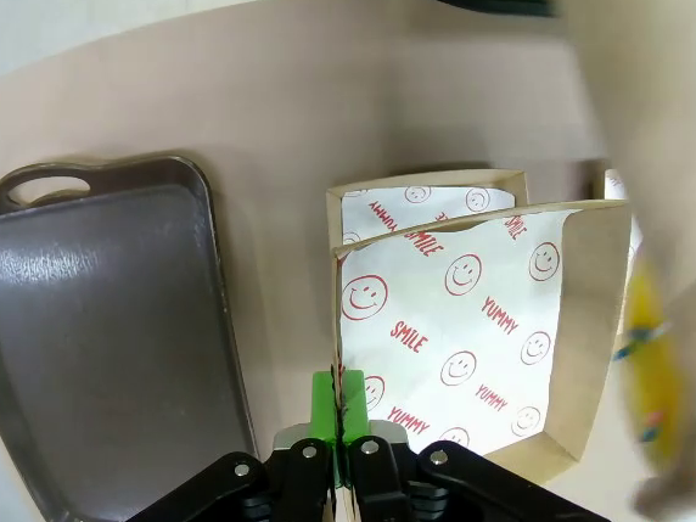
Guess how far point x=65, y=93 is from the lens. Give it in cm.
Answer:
27.8 cm
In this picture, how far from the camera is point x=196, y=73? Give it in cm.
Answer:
27.9 cm
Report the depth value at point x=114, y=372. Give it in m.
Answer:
0.325 m
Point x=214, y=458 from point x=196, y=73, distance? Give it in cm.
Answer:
31.1 cm
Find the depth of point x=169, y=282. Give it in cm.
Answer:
30.7 cm
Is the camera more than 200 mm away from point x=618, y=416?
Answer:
yes
